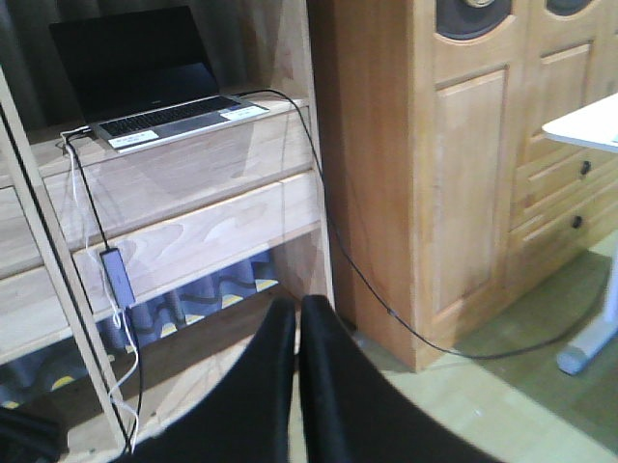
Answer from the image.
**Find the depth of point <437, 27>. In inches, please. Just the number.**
37.9

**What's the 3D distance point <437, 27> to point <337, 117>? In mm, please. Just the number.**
331

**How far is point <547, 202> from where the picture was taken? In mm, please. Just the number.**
1476

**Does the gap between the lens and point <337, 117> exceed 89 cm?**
yes

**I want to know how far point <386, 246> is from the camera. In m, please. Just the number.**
1.234

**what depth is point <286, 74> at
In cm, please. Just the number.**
109.2

